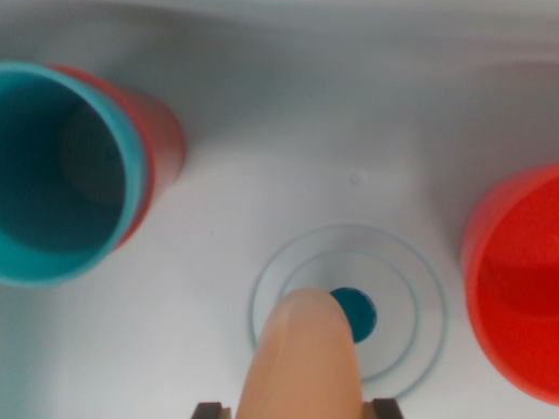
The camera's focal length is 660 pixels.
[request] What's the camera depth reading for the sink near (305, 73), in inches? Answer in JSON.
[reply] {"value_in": 7.2}
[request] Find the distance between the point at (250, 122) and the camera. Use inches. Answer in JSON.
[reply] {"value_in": 7.4}
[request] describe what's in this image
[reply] A top-down view of a pale sink-like basin with a teal cup and a red one together on the left, another red cup on the right, and a rounded peach-colored object at the bottom in front of a ringed drain.
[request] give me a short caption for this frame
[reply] Red and teal cups in a pale basin, seen from above.
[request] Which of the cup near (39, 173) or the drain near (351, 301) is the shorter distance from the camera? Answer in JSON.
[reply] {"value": "cup"}
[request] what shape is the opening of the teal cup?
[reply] The opening is round.
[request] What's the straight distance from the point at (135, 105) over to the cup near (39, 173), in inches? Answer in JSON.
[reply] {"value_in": 1.6}
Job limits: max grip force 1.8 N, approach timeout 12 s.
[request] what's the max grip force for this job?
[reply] The max grip force is 1.8 N.
